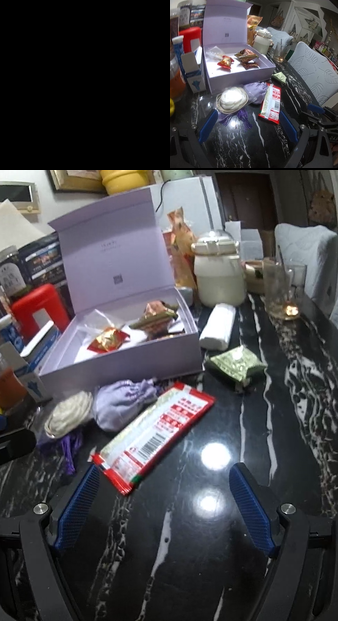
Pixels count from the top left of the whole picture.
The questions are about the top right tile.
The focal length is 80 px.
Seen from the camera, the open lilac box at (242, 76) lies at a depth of 21.2cm.
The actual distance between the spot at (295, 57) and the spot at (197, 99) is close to 62.2cm.
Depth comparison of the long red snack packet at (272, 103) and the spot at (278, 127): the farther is the long red snack packet at (272, 103).
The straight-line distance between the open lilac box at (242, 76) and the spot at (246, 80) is 2.6cm.
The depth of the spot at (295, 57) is 51.2cm.
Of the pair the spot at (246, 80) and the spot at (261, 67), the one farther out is the spot at (261, 67).
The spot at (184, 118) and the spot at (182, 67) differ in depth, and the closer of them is the spot at (184, 118).
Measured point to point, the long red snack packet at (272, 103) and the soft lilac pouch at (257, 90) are 5.8cm apart.
